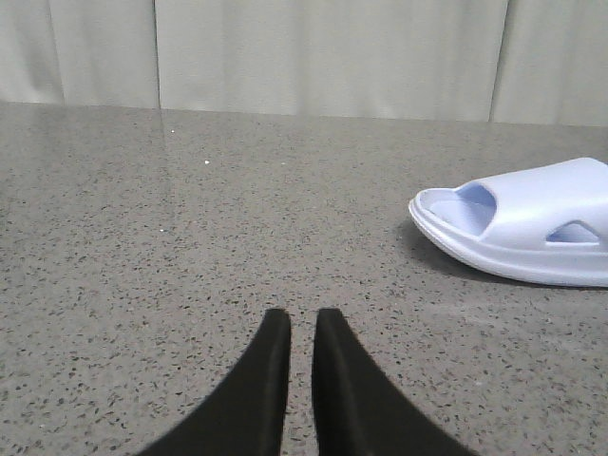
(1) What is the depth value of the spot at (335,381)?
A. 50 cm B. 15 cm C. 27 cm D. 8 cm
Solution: D
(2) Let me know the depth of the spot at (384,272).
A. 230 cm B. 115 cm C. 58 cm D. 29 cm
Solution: D
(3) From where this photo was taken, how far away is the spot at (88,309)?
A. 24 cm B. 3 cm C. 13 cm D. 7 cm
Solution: A
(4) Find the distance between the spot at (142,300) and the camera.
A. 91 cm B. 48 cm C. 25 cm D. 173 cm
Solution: C
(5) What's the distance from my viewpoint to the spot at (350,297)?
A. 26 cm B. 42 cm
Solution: A
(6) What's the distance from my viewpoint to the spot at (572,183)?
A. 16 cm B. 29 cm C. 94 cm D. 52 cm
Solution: B
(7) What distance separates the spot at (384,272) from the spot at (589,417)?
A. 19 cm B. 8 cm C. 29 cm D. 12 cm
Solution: D
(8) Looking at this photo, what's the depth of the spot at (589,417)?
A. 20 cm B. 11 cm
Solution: A
